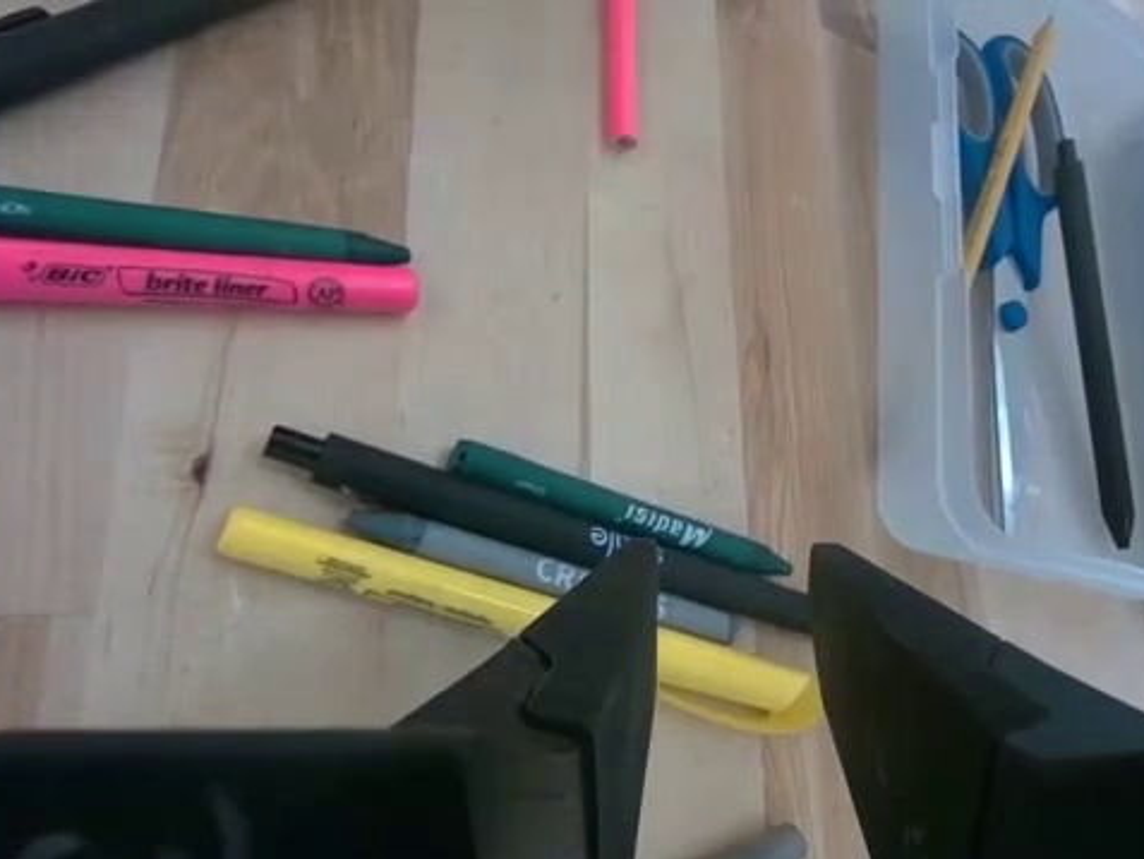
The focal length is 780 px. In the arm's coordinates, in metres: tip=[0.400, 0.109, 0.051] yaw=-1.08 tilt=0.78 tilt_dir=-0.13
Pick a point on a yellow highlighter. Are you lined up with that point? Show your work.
Yellow highlighter: at (495, 610)
Spot straight below the gripper: (552, 594)
Offset right in the picture ≈ -0.016 m
Offset up in the picture ≈ -0.004 m
Picture right, in the arm's axes = (cos(yaw), sin(yaw)) = (cos(-1.08), sin(-1.08)) = (0.471, -0.882)
Picture up, in the arm's axes = (-sin(yaw), cos(yaw)) = (0.882, 0.471)
Move = offset right × picture right + offset up × picture up = -0.016 × (0.471, -0.882) + (-0.004) × (0.882, 0.471) = (-0.011, 0.012) m
Goal = tip + move = (0.400, 0.109) + (-0.011, 0.012) = (0.389, 0.121) m
Length of the move = √((-0.011)² + 0.012²) = 0.016 m
Lined up (within 0.02 m)? 0.016 < 0.02, so yes
